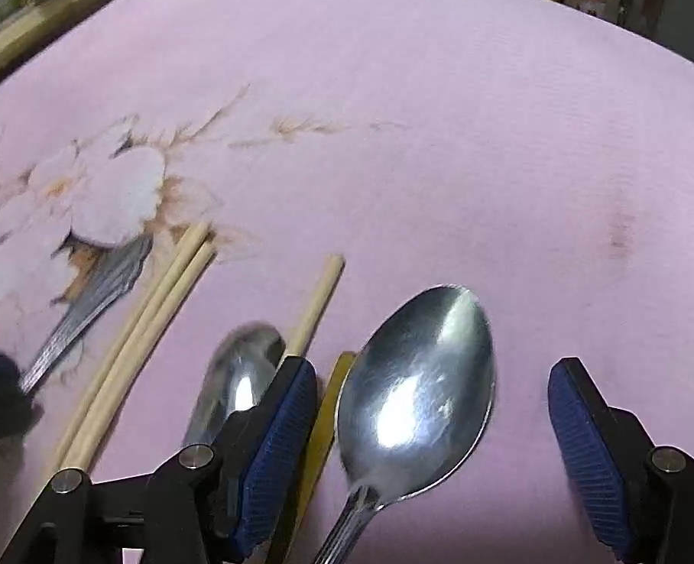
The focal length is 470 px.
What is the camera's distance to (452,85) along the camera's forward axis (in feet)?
0.665

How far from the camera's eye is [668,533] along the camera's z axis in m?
0.051

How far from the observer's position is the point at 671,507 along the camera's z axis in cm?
5.6

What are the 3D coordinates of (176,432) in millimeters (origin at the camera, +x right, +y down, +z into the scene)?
(-50, 43, 126)

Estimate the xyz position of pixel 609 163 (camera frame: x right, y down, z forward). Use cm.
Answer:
(10.6, -4.8, 16.7)

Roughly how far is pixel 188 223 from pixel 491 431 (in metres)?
0.127

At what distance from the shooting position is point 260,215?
0.169m

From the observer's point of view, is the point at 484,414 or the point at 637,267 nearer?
the point at 484,414

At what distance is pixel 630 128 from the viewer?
18.0 centimetres

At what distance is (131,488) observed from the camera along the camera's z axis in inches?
3.08

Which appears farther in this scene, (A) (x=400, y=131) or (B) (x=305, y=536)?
(A) (x=400, y=131)

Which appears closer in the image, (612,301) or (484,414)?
(484,414)

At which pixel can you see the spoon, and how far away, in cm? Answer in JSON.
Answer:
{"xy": [416, 406], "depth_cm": 10.7}

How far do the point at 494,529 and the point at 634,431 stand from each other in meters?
0.044

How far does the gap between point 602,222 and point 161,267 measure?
0.159 metres

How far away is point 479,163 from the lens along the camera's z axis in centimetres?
17.3

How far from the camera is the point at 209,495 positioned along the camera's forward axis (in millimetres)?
76
